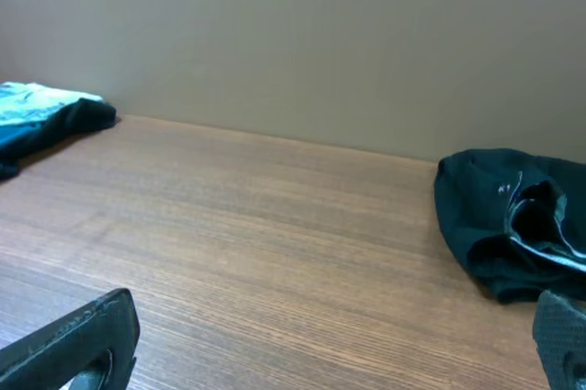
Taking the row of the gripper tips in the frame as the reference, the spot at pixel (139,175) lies above it.
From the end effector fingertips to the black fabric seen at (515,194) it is 33.4 centimetres.
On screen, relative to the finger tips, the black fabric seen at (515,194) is higher.
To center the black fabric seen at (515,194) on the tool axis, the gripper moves 15.8 centimetres to the right and 12.0 centimetres down.
